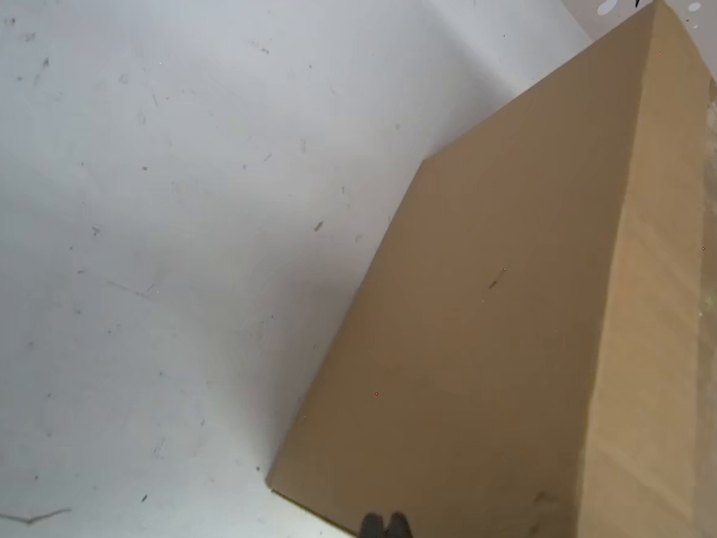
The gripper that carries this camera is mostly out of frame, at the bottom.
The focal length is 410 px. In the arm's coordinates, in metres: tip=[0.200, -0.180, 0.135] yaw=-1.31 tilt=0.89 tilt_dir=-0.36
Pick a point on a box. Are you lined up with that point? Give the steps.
Box: pixel (543, 395)
Where the gripper would land if lowered straight down: (219, 462)
Offset right in the picture: about 0.039 m
Offset up in the picture: about 0.029 m
Picture right, in the arm's axes = (cos(yaw), sin(yaw)) = (cos(-1.31), sin(-1.31)) = (0.258, -0.966)
Picture up, in the arm's axes = (-sin(yaw), cos(yaw)) = (0.966, 0.258)
Move = offset right * picture right + offset up * picture up = 0.039 * (0.258, -0.966) + 0.029 * (0.966, 0.258) = (0.038, -0.030) m
Goal = tip + move = (0.200, -0.180) + (0.038, -0.030) = (0.238, -0.210) m
Length of the move = sqrt(0.038^2 + (-0.030)^2) = 0.048 m
Lined up (within 0.02 m)? 0.048 >= 0.02, so no
